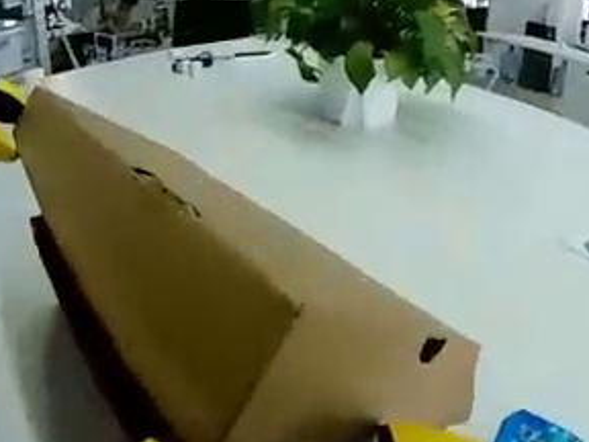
Prompt: How far from the camera would you say the lid at [199, 277] is? A rough figure will do.
Response: 89 mm

Prompt: How far from the camera would you say the potted plant at [373, 31] is? A rough figure will do.
Response: 603 mm

Prompt: How far from the camera would you say the spot at pixel [201, 105] is? A rough figure will do.
Response: 866 mm

Prompt: How far from the camera would you say the spot at pixel [526, 269] is? A rough figure will do.
Response: 390 mm

Prompt: How far from the camera would you say the table at [547, 307] is? A rough figure will do.
Response: 340 mm

Prompt: How far from the camera would you say the spot at pixel [211, 109] is? A rough figure will do.
Response: 835 mm

